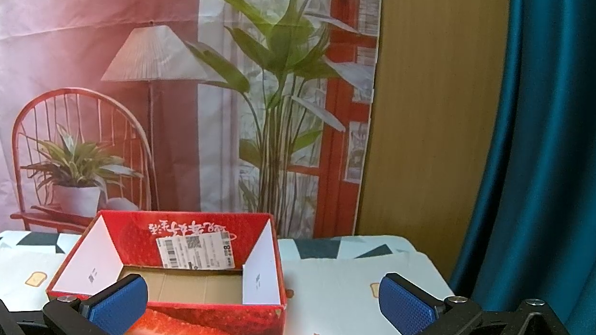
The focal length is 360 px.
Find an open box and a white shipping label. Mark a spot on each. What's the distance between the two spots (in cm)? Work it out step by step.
Open box: at (165, 279), depth ≈ 62.0 cm
White shipping label: at (194, 249), depth ≈ 61.7 cm
Offset in the image plane ≈ 8.0 cm
Depth offset = 62.0 - 61.7 = 0.3 cm
Straight-line distance = √(offset in the image plane² + depth offset²) = √(8.0² + 0.3²) = 8.0 cm
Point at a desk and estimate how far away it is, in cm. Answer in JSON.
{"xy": [352, 288], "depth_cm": 62.0}
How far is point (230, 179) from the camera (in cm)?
85.1
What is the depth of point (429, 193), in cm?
76.7
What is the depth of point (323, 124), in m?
0.793
